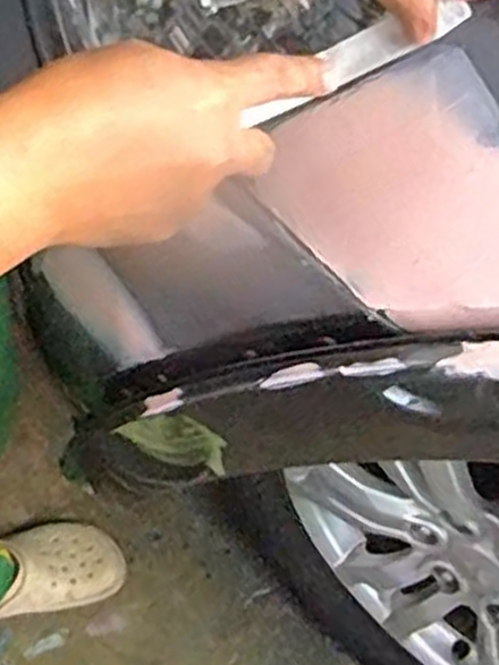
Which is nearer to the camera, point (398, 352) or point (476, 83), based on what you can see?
point (476, 83)

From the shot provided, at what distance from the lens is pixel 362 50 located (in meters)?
0.428

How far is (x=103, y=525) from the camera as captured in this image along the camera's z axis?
1277mm

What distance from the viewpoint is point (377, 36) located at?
42.3cm

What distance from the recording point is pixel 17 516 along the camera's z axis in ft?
4.084

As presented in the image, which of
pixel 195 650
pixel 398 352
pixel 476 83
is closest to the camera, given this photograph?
pixel 476 83

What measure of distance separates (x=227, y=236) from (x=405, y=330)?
0.113 m

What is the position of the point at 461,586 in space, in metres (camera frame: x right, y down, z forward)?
(0.231, 0.279, 0.975)

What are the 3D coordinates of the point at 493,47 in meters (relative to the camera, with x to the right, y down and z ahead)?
(0.109, -0.127, 0.400)

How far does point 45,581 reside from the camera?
1.161m

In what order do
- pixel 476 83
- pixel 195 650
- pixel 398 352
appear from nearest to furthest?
pixel 476 83 < pixel 398 352 < pixel 195 650

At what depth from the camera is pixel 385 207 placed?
0.452m

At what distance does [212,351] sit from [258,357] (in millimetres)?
31

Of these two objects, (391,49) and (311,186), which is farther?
(311,186)

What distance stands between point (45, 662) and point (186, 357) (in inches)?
30.60

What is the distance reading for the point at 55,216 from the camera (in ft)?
1.131

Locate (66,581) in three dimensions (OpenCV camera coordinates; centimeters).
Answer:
(-24.7, 33.6, 116.8)

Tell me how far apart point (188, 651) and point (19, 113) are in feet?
3.341

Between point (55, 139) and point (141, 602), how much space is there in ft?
3.309

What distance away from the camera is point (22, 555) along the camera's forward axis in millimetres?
1164

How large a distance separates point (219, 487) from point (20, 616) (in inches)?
12.87

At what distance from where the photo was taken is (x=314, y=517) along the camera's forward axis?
1.093 m
